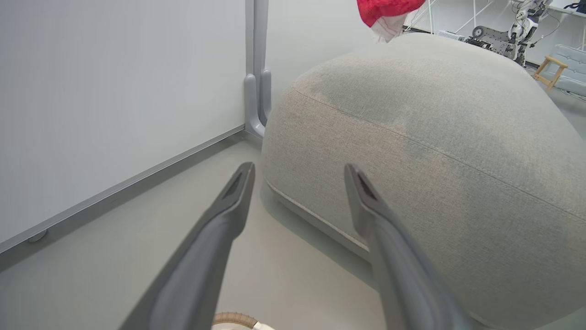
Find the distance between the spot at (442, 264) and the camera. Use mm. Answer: 322 millimeters
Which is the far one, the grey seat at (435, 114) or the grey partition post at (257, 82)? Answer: The grey partition post
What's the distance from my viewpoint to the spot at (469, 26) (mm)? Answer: 2961 millimeters
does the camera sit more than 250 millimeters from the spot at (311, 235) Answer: Yep
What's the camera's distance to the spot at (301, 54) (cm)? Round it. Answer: 81 centimeters
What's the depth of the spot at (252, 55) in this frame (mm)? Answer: 630 millimeters
